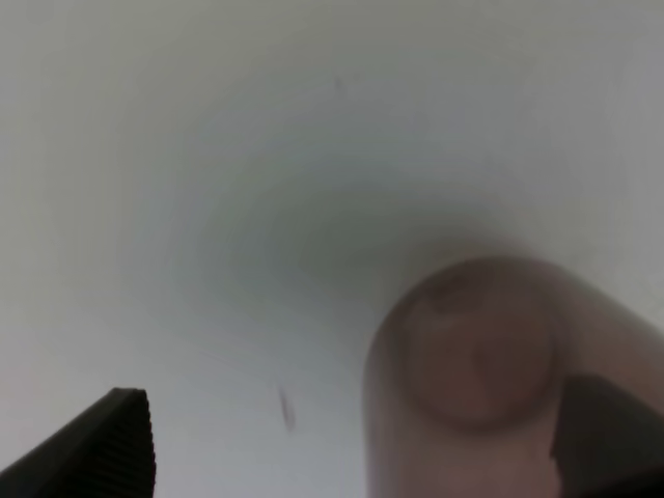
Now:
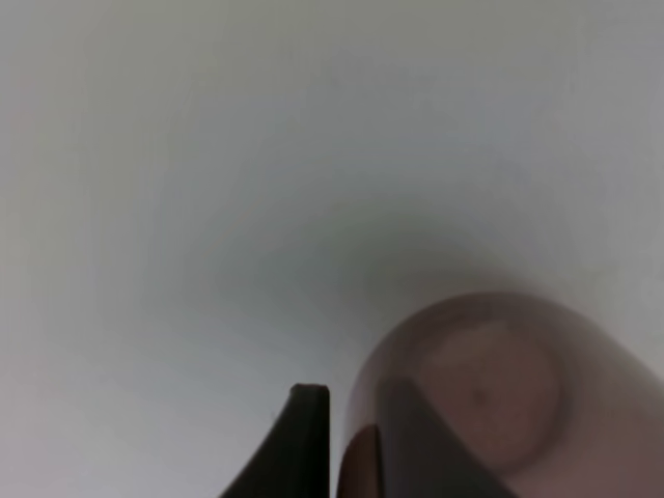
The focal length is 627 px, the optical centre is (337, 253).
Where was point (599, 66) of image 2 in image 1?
[571, 75]
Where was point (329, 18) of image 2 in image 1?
[335, 32]
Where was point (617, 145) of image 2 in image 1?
[589, 145]
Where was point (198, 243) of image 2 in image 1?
[217, 230]
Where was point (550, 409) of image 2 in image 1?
[531, 383]
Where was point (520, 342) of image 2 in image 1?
[504, 322]
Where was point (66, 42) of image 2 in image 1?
[105, 51]
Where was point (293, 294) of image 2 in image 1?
[300, 276]
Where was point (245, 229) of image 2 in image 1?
[259, 218]
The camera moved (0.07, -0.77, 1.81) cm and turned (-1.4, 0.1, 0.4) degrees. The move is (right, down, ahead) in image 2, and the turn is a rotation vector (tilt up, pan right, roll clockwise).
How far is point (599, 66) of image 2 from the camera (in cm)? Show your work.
Match in image 1: (571, 75)
Lens distortion: small
With the camera's turn undone = (571, 75) rotated by (1.4, -0.1, -0.4) degrees = (570, 57)
Parallax in x = 570 - 599 = -29 px
Pixels from centre = 570 - 337 = 233 px
Depth = (focal length * move right - pixels from centre * move ahead) / parallax = (627 * 0.07 - 233 * 1.81) / (-29) = (43.89 - 421.73) / (-29) = -377.84 / (-29) = 13.0 cm
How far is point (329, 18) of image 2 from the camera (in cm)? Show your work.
Match in image 1: (335, 32)
Lens distortion: small
With the camera's turn undone = (335, 32) rotated by (1.4, -0.1, -0.4) degrees = (332, 15)
Parallax in x = 332 - 329 = 3 px, too small to triangulate
Estimated depth ~ 13.6 cm
